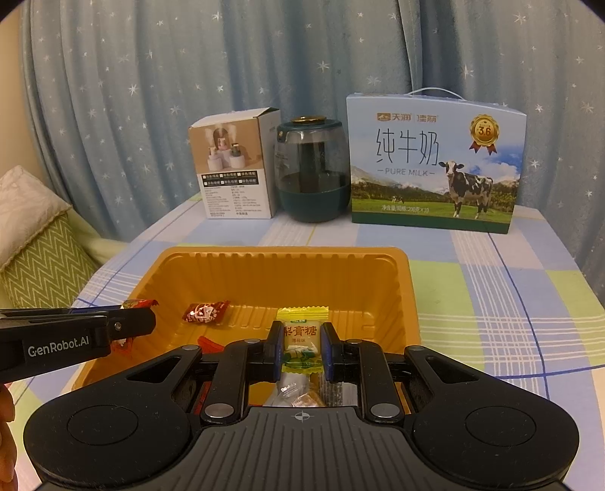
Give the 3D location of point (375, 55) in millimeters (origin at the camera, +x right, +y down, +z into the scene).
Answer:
(135, -380, 407)

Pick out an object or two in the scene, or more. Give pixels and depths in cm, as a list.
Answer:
- yellow candy (301, 332): 14.6 cm

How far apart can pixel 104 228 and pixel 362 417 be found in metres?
1.356

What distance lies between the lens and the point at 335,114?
0.607m

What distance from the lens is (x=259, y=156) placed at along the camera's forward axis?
0.440 m

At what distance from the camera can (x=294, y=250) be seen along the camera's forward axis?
28.5cm

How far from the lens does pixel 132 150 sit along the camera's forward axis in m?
0.759

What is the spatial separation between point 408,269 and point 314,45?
58.9cm

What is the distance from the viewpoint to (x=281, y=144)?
1.344 ft

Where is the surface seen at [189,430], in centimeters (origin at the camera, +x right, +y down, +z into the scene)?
(-2.4, 3.5, 4.8)

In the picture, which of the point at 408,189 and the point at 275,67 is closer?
the point at 408,189

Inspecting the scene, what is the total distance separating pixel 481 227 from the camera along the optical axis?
39.4cm

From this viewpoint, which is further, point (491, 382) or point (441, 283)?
point (441, 283)

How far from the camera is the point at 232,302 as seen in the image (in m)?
0.323

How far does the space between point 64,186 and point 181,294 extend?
119.2cm

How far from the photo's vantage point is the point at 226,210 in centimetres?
51.1

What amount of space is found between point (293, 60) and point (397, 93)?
0.855ft

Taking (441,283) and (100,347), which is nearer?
(100,347)
